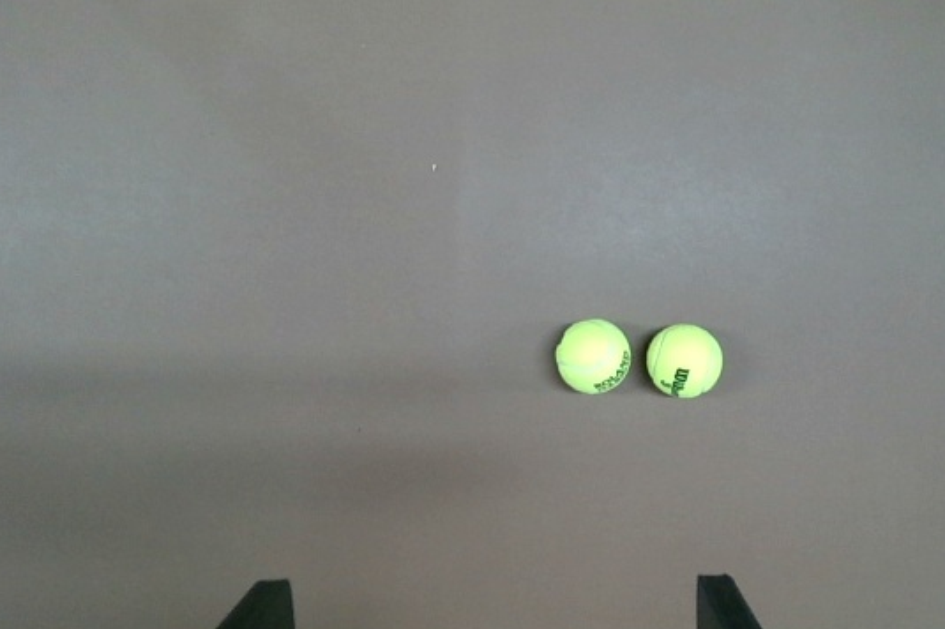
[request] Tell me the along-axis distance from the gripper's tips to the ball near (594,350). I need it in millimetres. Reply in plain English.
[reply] Projected onto the approach axis, the distance from the fingertips to the ball near (594,350) comes to 430 mm.
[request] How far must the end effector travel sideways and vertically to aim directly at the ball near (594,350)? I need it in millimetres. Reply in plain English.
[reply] The end effector points straight at the ball near (594,350) after shifting 60 mm to the right and 1 mm up.
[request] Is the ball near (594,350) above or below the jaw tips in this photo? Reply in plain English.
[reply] In the photo, the ball near (594,350) is above the jaw tips.
